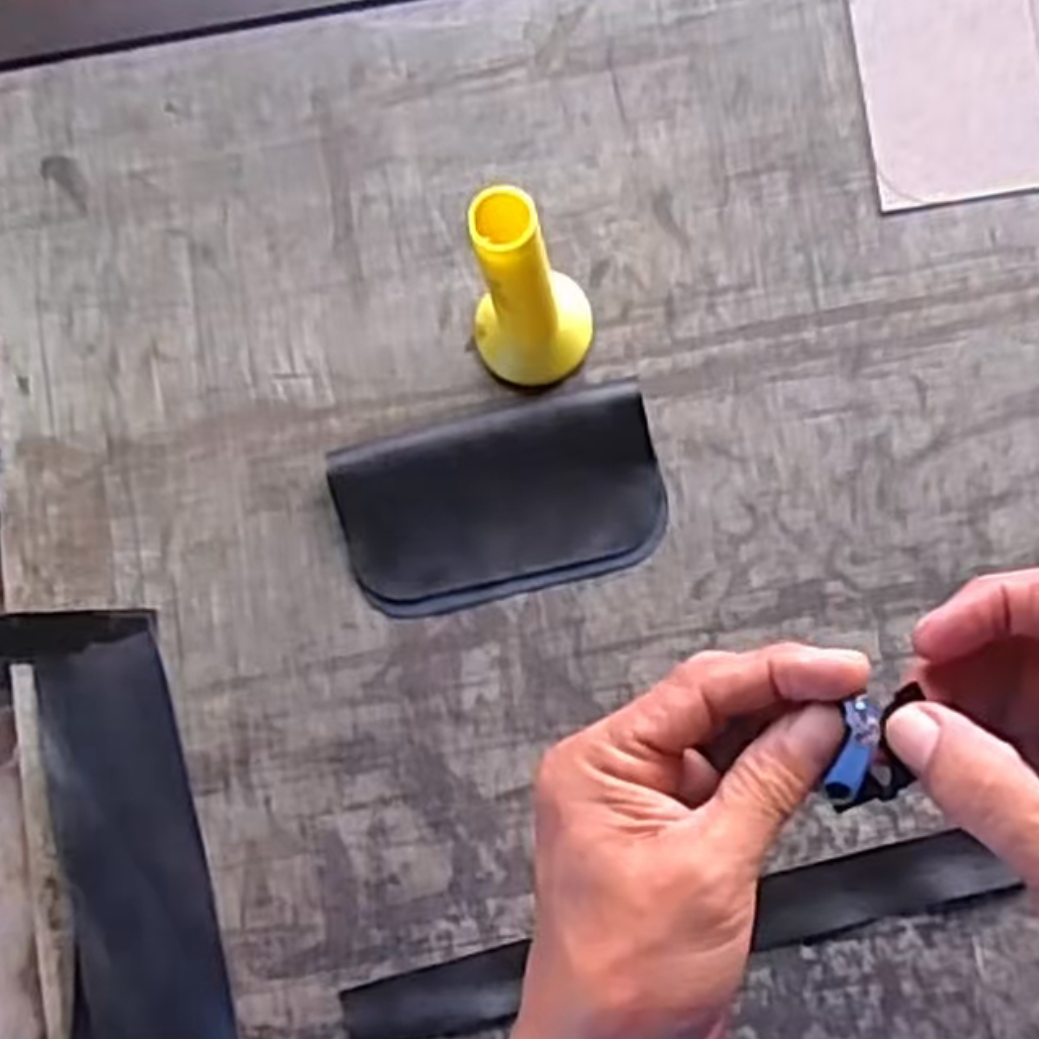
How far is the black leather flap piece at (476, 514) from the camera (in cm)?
61.9
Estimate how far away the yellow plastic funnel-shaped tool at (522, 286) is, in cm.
57.6
